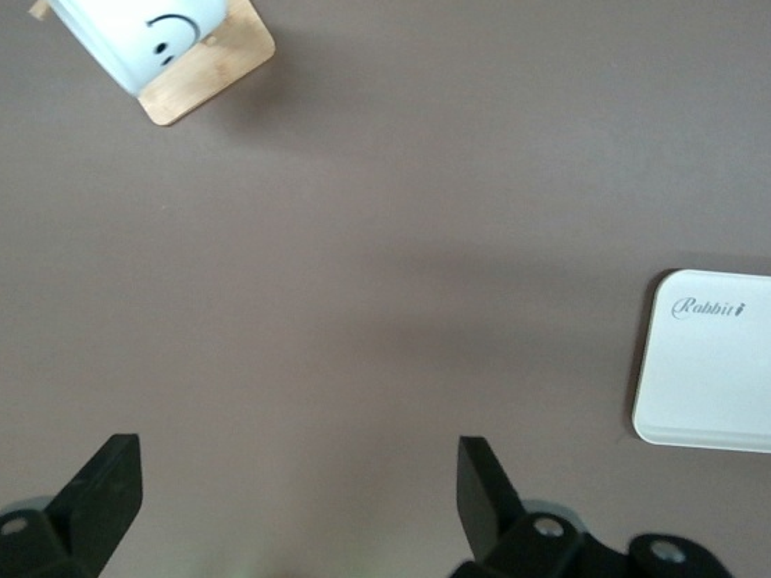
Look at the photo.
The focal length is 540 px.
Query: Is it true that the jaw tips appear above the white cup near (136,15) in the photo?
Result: no
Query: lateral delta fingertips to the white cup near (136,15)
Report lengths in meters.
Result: left 0.108
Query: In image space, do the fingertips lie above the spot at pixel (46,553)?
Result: yes
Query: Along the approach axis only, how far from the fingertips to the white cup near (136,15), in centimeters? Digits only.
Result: 17.4
